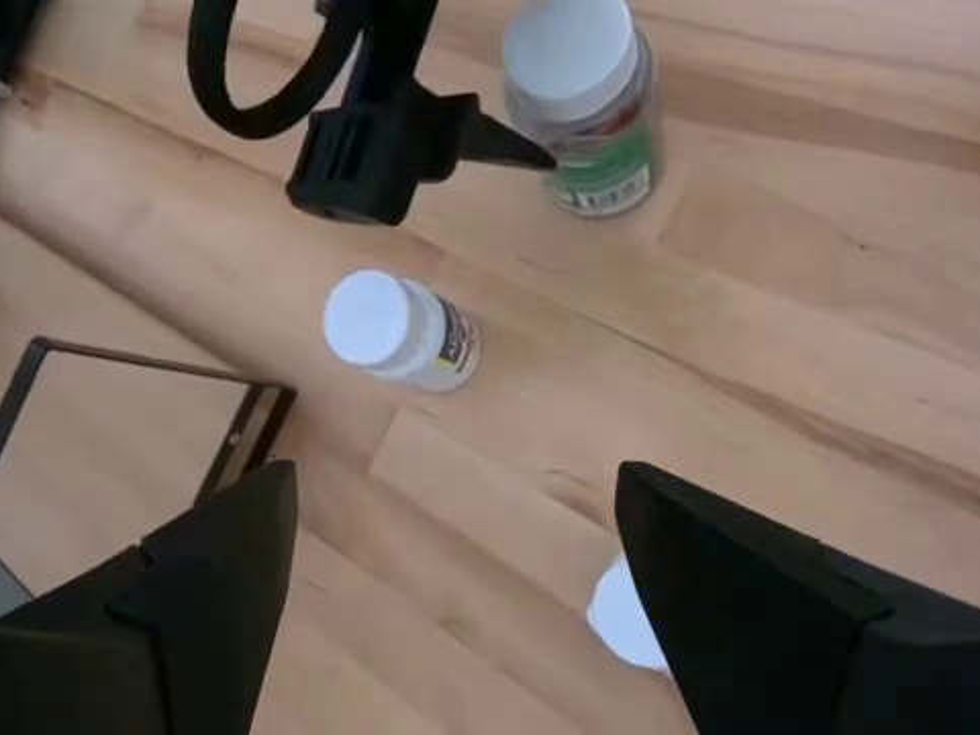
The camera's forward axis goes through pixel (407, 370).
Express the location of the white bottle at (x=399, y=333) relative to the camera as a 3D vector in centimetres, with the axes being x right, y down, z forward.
[-0.1, -1.8, 29.0]

